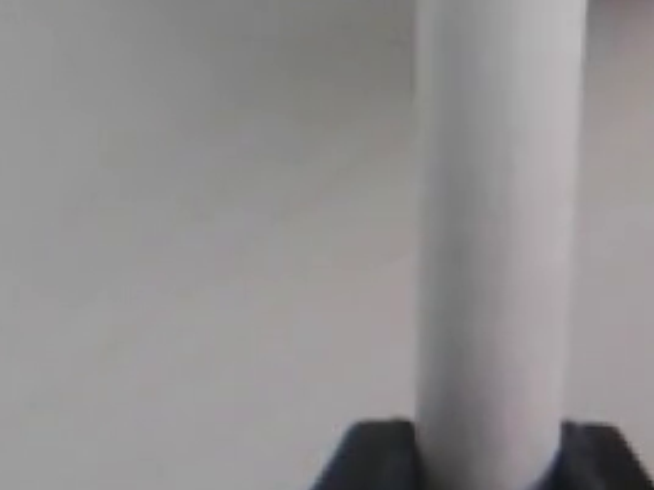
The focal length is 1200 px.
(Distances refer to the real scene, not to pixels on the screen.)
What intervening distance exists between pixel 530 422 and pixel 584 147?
22.0cm

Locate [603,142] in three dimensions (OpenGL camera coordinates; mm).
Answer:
(72, 27, -305)

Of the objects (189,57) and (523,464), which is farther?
(189,57)

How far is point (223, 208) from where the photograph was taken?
1.089ft

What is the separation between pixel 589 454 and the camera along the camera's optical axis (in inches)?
4.17

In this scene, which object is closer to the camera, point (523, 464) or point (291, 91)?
point (523, 464)

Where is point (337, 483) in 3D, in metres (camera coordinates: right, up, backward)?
(0.001, -0.020, -0.102)

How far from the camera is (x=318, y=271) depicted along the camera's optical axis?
32.7 cm

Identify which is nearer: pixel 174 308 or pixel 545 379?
pixel 545 379

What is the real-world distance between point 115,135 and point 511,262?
0.833 ft

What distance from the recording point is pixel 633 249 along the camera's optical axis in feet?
1.002

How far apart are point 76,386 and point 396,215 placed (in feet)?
0.332

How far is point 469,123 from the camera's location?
0.092 metres

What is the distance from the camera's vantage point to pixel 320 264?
0.327m

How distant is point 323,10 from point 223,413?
0.369ft

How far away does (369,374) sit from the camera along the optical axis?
0.326 metres

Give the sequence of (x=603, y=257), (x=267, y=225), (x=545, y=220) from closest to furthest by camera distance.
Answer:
1. (x=545, y=220)
2. (x=603, y=257)
3. (x=267, y=225)

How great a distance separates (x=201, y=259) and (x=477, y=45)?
249mm

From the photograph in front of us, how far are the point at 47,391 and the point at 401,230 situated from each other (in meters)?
0.109

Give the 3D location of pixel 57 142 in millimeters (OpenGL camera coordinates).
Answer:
(-73, 28, -342)

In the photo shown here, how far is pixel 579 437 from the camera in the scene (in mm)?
110

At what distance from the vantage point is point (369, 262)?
0.323m

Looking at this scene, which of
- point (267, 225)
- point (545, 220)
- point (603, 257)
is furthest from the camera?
point (267, 225)
